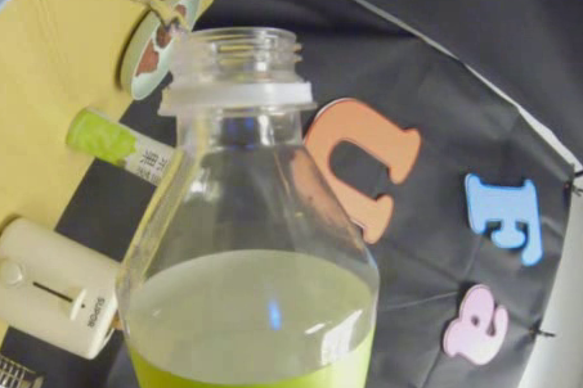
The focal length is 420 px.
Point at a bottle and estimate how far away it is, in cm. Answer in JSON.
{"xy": [250, 274], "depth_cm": 7.8}
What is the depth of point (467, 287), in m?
1.003
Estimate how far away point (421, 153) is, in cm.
95.1
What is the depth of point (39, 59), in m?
0.360
